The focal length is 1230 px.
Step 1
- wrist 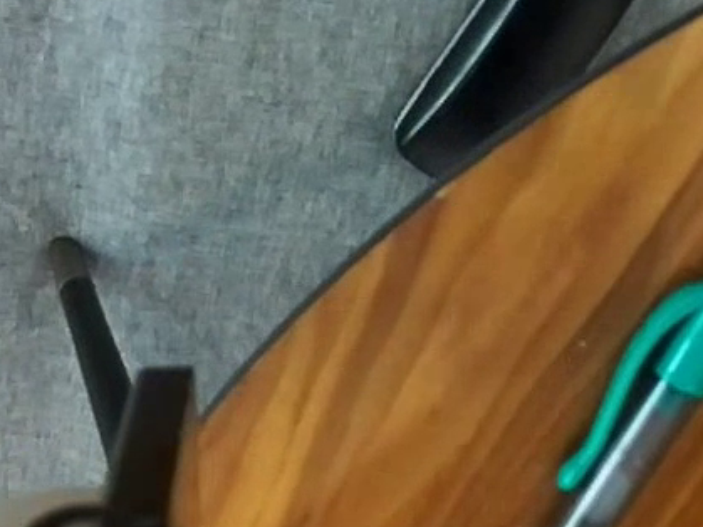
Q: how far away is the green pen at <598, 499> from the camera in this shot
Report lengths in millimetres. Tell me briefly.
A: 218 millimeters, roughly.
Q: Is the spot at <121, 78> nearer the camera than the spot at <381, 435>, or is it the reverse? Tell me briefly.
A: The spot at <381, 435>, it seems.
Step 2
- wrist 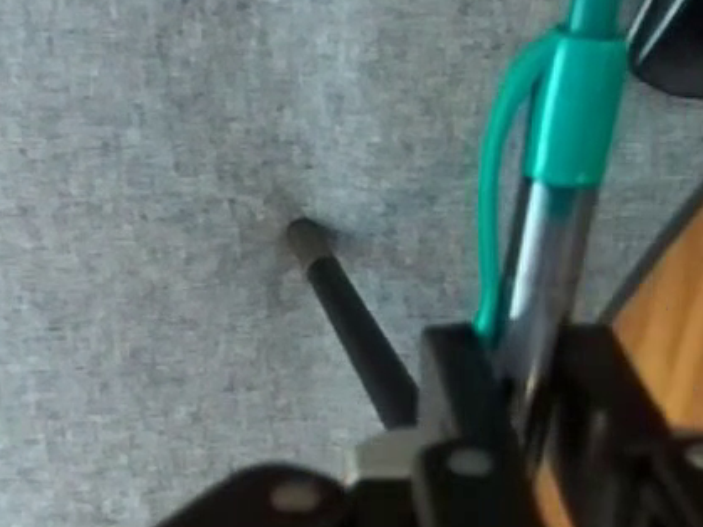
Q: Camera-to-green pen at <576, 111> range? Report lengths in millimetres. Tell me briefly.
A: Close to 151 millimeters.
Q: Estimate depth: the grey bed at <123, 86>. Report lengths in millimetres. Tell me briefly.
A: Estimated at 649 millimeters.
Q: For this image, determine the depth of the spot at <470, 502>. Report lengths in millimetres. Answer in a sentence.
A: That's 120 millimeters.
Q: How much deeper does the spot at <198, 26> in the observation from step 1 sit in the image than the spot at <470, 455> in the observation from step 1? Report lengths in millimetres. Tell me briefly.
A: Roughly 418 millimeters.
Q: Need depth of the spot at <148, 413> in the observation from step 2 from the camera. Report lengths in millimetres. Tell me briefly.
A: Roughly 741 millimeters from the viewpoint.
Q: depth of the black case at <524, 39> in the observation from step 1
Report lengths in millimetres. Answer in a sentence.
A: It's 637 millimeters away.
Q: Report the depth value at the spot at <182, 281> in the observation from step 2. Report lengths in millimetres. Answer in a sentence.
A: Its depth is about 701 millimeters.
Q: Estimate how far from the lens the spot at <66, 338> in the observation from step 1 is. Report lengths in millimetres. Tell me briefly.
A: 709 millimeters.
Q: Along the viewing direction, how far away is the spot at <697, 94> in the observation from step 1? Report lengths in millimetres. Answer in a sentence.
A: That's 192 millimeters.
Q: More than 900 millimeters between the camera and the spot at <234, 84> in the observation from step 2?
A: No
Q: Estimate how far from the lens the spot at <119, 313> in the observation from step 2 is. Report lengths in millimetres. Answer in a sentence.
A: Its depth is about 710 millimeters.
